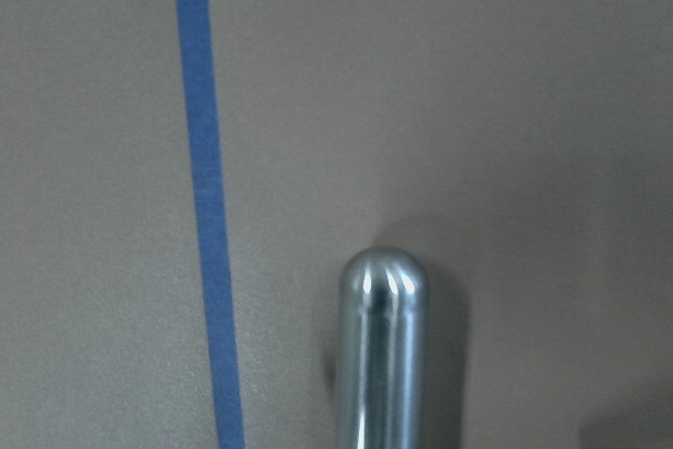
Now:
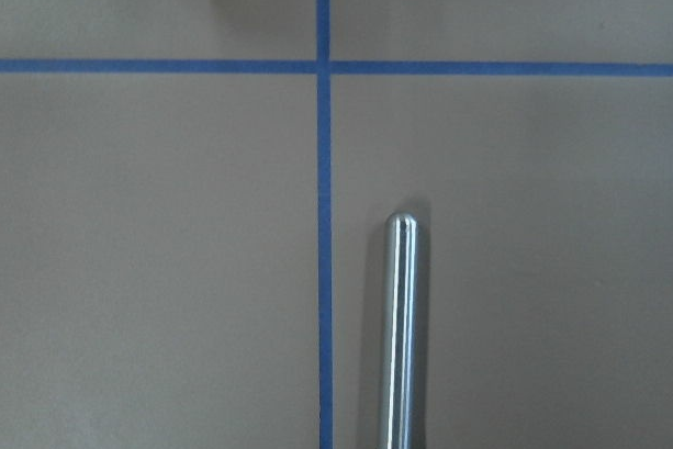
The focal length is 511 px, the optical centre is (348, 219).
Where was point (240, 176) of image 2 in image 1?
[32, 150]
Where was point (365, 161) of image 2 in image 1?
[297, 110]
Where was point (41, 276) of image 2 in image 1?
out of view
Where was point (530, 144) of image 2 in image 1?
out of view
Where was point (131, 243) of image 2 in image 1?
out of view
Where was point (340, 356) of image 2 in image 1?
out of view
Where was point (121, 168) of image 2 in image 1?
out of view
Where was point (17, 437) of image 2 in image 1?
out of view
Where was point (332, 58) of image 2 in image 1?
out of view
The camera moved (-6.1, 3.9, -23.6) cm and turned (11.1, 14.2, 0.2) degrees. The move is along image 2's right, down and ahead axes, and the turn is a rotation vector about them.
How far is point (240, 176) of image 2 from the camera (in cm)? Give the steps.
In image 1: (32, 150)
Lens distortion: small
Without the rotation = (32, 150) rotated by (-11.1, -14.2, -0.2) degrees = (-176, 247)
Disparity in x = -176 − 240 = -416 px
Pixels from centre = -176 − 348 = -524 px
Depth = (focal length × move right − pixels from centre × move ahead) / disparity = (511 × (-6.1) − (-524) × (-23.6)) / (-416) = (-3117.1 − 12366.4) / (-416) = -15483.5 / (-416) = 37.2 cm
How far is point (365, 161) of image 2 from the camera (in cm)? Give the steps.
In image 1: (297, 110)
Lens distortion: small
Without the rotation = (297, 110) rotated by (-11.1, -14.2, -0.2) degrees = (165, 208)
Disparity in x = 165 − 365 = -200 px
Pixels from centre = 165 − 348 = -183 px
Depth = (focal length × move right − pixels from centre × move ahead) / disparity = (511 × (-6.1) − (-183) × (-23.6)) / (-200) = (-3117.1 − 4318.8) / (-200) = -7435.9 / (-200) = 37.2 cm
